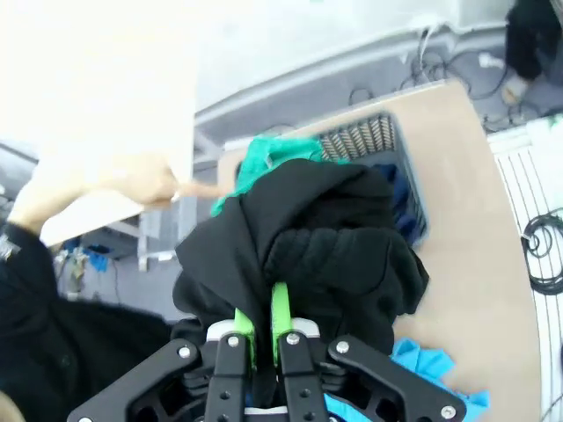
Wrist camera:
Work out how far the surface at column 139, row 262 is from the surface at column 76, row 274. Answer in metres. 0.954 m.
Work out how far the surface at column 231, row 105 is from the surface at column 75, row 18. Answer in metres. 0.994 m.
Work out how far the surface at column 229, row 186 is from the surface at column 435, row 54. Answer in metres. 1.473 m.
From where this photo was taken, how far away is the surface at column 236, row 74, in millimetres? 1603 mm.
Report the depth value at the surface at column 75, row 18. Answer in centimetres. 108.9 cm.
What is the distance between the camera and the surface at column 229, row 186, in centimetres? 71.9 cm.
